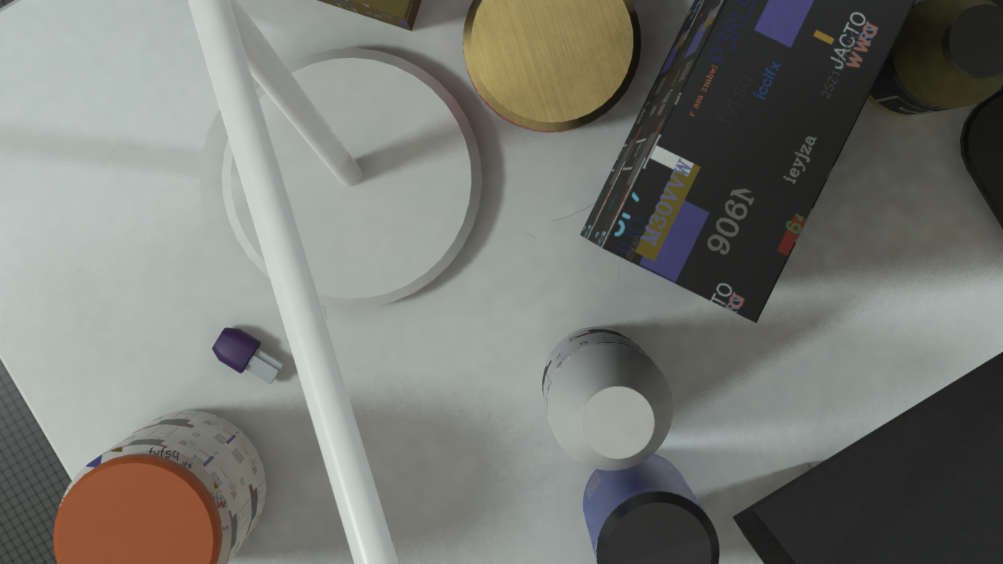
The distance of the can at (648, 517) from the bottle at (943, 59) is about 23.1cm.
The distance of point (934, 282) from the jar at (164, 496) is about 39.5cm.
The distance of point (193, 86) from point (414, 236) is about 13.3cm.
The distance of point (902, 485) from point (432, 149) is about 32.0cm.
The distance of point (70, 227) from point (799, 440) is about 37.7cm.
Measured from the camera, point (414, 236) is 91.9cm away.
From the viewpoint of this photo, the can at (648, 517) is 80.9cm away.
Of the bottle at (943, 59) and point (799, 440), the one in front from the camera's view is the bottle at (943, 59).
